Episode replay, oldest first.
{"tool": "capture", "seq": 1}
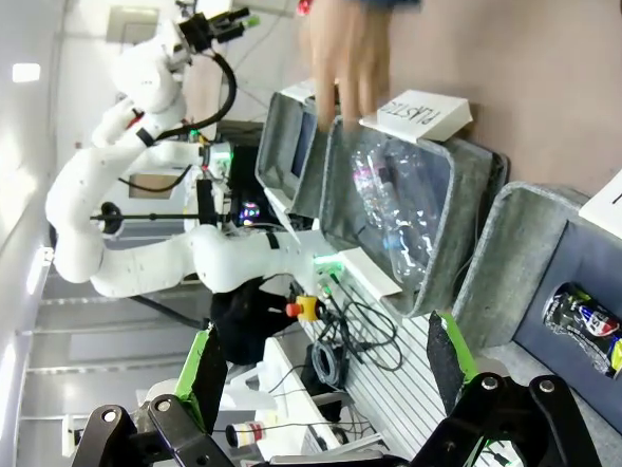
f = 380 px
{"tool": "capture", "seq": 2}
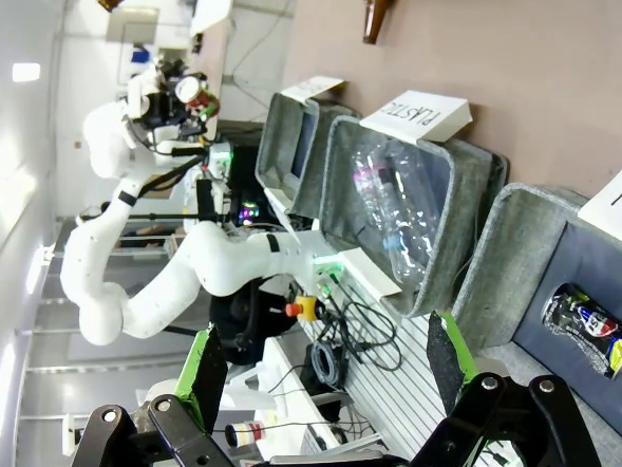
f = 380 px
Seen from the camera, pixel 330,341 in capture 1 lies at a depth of 101.3 centimeters.
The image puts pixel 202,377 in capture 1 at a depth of 11.5 centimeters.
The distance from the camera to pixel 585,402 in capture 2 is 27.2 centimeters.
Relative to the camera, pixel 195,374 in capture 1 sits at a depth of 11.0 centimeters.
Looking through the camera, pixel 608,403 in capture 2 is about 24.5 centimeters away.
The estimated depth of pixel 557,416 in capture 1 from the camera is 7.4 centimeters.
